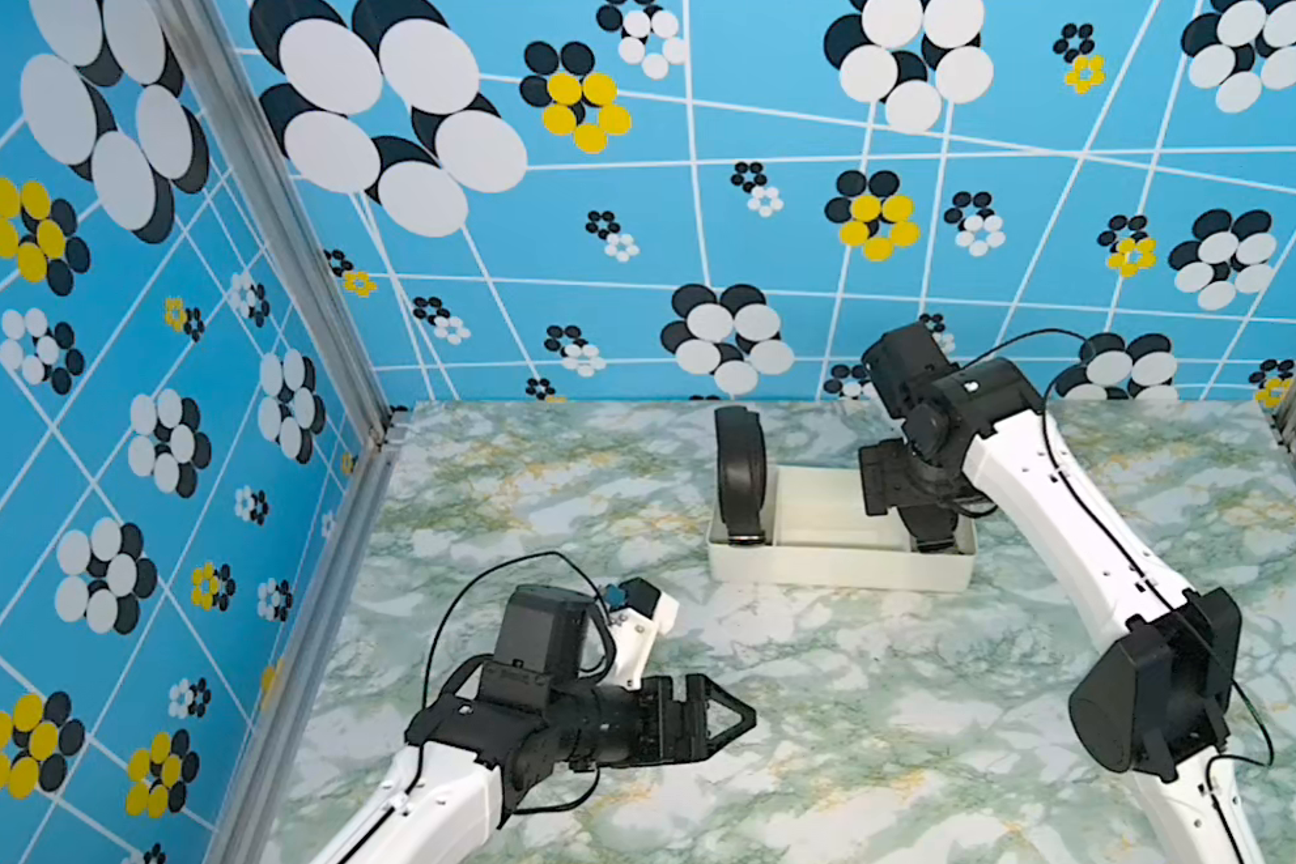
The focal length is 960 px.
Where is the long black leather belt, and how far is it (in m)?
(743, 448), 0.970 m
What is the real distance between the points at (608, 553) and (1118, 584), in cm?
62.4
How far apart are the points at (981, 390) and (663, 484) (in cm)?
53.8
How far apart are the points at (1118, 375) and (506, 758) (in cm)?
93.4
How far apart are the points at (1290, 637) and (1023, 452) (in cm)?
52.7
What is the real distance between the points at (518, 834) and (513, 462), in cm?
47.1
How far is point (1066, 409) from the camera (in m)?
1.245
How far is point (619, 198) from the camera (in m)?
1.036
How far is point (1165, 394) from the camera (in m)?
1.240
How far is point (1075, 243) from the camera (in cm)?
108.0
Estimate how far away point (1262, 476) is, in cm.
117.1
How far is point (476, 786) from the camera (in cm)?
56.6
